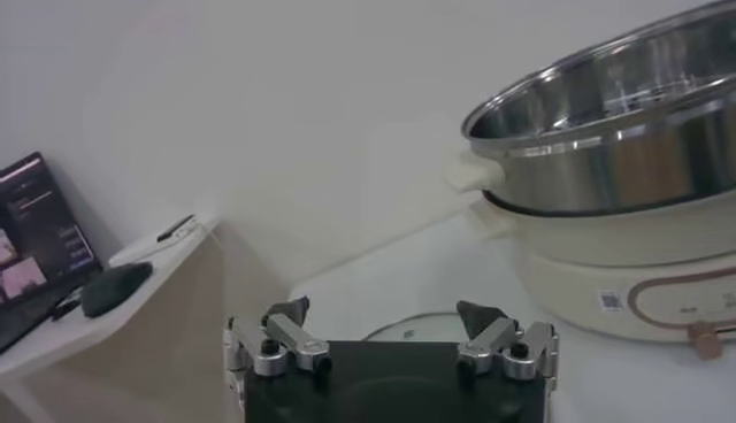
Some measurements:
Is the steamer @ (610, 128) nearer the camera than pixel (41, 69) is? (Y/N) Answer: Y
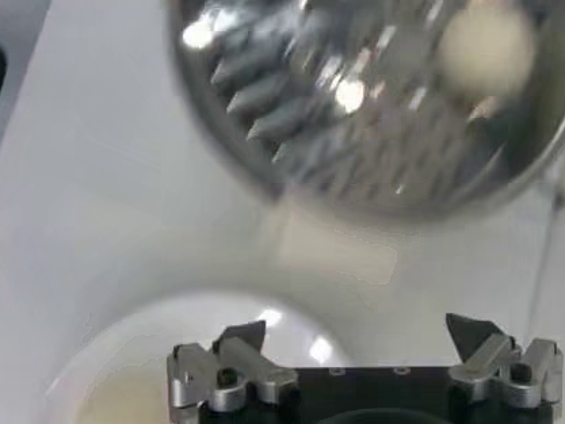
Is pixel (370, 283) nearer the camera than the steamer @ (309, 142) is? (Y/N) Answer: N
